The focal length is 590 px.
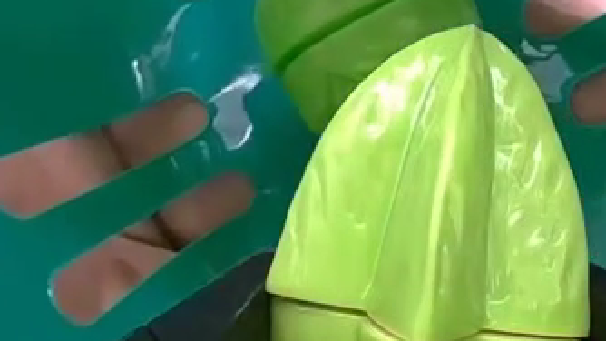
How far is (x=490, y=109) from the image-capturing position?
8.4 cm

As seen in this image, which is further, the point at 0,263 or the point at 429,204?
the point at 0,263

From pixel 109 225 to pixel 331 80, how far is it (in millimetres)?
98

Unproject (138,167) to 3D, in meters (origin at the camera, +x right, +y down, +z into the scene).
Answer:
(-0.048, -0.001, 0.183)

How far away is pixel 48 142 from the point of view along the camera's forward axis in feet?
0.598

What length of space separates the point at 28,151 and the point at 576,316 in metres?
0.160

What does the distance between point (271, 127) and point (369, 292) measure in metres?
0.097

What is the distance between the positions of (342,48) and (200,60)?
0.218 ft

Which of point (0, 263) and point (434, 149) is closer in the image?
point (434, 149)

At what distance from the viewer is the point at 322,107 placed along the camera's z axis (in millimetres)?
127

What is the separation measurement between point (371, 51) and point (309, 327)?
2.29 inches

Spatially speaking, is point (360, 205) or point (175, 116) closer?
point (360, 205)

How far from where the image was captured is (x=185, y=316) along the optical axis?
0.079m

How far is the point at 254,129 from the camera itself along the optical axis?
0.575 ft

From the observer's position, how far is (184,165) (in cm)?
18.2

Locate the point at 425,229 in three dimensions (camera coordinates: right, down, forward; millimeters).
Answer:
(17, 8, 79)

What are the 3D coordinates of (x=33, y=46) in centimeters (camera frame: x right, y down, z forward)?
(-7.6, -3.5, 17.6)

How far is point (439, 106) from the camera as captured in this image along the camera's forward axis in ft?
0.274

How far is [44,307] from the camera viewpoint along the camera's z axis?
191 millimetres

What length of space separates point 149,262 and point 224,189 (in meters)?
0.033

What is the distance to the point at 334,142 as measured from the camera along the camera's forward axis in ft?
0.296
